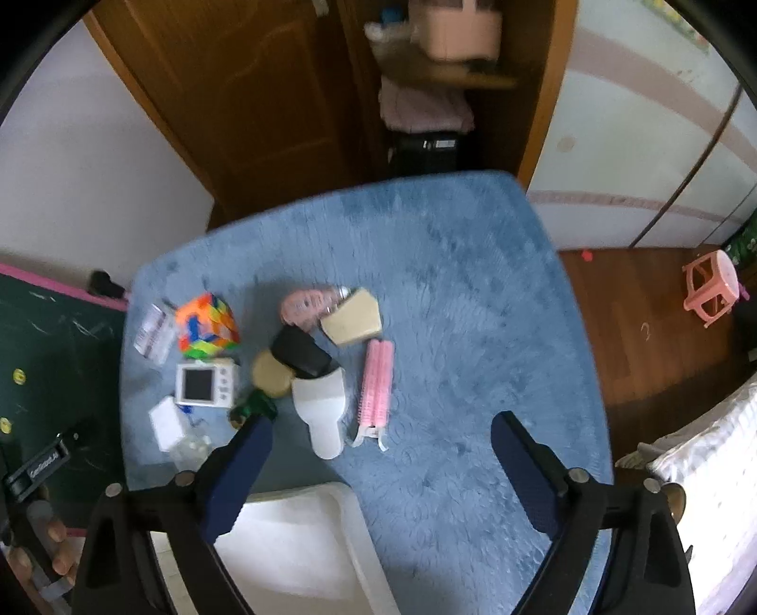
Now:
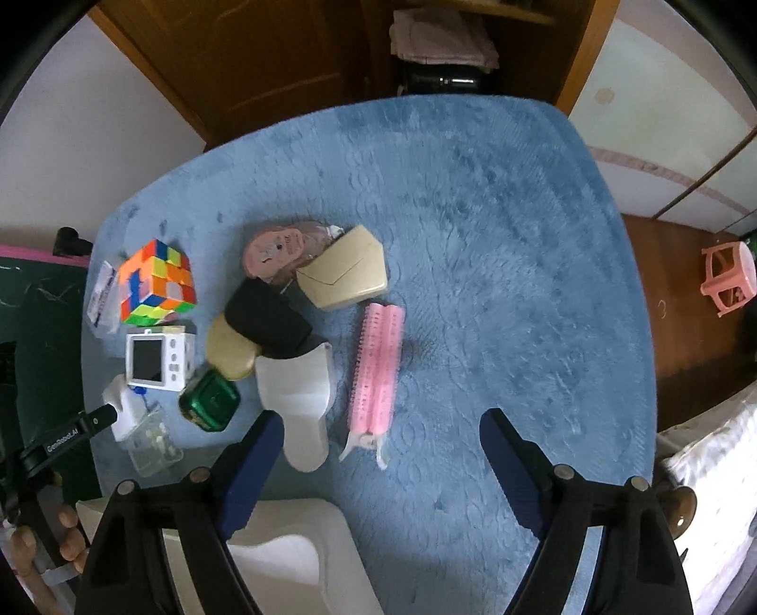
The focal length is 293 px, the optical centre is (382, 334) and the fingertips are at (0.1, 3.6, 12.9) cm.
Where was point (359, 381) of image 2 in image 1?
[365, 391]
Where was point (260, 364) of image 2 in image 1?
[295, 384]
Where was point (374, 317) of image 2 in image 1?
[373, 348]
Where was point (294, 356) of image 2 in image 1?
[320, 377]
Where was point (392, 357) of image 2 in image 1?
[387, 375]
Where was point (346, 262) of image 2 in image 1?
[353, 313]
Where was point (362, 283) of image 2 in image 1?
[365, 327]
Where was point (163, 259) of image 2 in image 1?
[215, 308]
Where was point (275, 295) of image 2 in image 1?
[306, 336]
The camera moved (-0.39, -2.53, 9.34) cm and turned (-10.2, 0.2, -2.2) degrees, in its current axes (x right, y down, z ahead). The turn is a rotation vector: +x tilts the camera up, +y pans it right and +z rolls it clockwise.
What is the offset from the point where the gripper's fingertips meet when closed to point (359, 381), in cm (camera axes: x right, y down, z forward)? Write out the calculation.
Match in image 1: (365, 391)
Lens distortion: small
Without the rotation = (365, 391) rotated by (10.2, -0.2, 2.2) degrees = (363, 337)
Shift in y = 337 − 381 = -44 px
Pixels from centre = 337 − 334 = 3 px
Depth = (focal length × move down − pixels from centre × move ahead) ÷ shift = (293 × (-2.53) − 3 × 9.34) ÷ (-44) = (-741.29 − 28.02) ÷ (-44) = -769.31 ÷ (-44) = 17.5 cm
Right of the camera = (x − centre x) × depth ÷ focal length = (359 − 382) × 17.5 ÷ 293 = -1.4 cm
Down from the camera = (y − centre y) × depth ÷ focal length = (381 − 334) × 17.5 ÷ 293 = 2.8 cm
From the fingertips = (right, down, depth) − fingertips = (-1.4, 2.8, 17.5) − (0.1, 3.6, 12.9) = (-1.5, -0.8, 4.6) cm
If I closed now, would that point be between the fingertips? no
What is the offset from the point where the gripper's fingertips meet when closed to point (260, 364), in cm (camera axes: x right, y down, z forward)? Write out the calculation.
Match in image 1: (295, 384)
Lens distortion: small
Without the rotation = (295, 384) rotated by (10.2, -0.2, 2.2) degrees = (294, 328)
Shift in y = 328 − 364 = -36 px
Pixels from centre = 328 − 334 = -6 px
Depth = (focal length × move down − pixels from centre × move ahead) ÷ shift = (293 × (-2.53) − (-6) × 9.34) ÷ (-36) = (-741.29 − (-56.04)) ÷ (-36) = -685.25 ÷ (-36) = 19.0 cm
Right of the camera ≈ -8.5 cm
Down from the camera ≈ 2.1 cm
From the fingertips = (right, down, depth) − fingertips = (-8.5, 2.1, 19.0) − (0.1, 3.6, 12.9) = (-8.6, -1.5, 6.1) cm
If I closed now, would that point be between the fingertips? no
